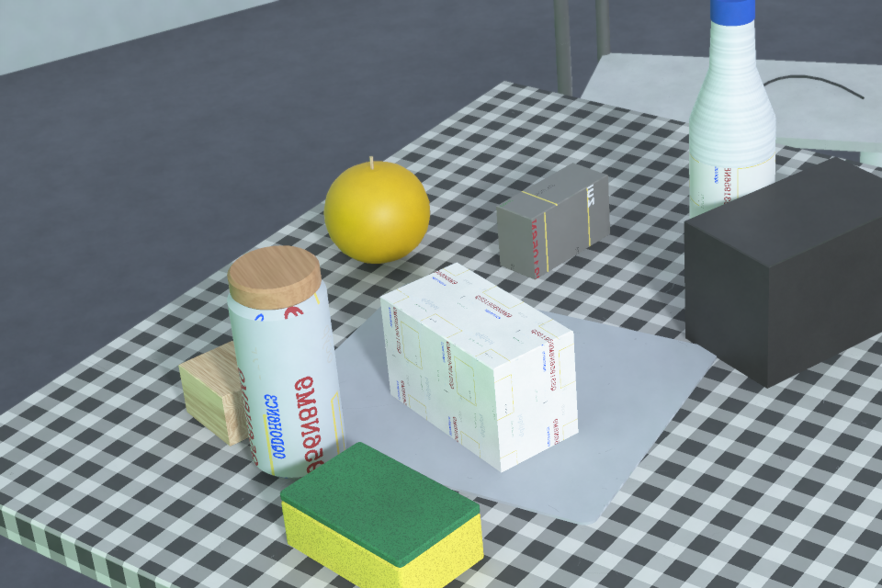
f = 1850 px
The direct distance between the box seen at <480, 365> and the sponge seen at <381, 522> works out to 0.13 m.
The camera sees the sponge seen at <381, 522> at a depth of 1.09 m.
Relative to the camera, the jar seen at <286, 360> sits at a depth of 1.14 m.
